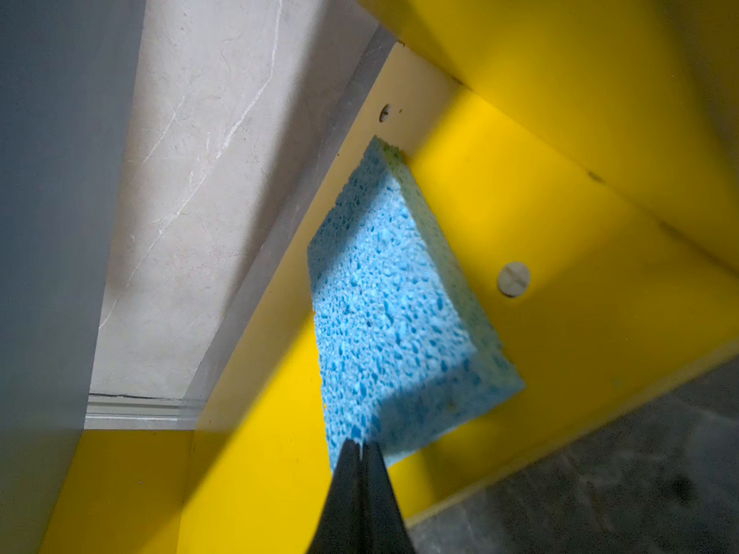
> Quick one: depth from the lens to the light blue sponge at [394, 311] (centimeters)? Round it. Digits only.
11
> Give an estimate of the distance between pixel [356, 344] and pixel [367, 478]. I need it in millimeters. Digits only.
48
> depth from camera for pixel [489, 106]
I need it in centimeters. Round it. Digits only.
11
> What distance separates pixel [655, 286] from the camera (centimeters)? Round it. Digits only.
7
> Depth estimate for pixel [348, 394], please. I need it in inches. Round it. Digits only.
4
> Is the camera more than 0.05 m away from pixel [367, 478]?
yes
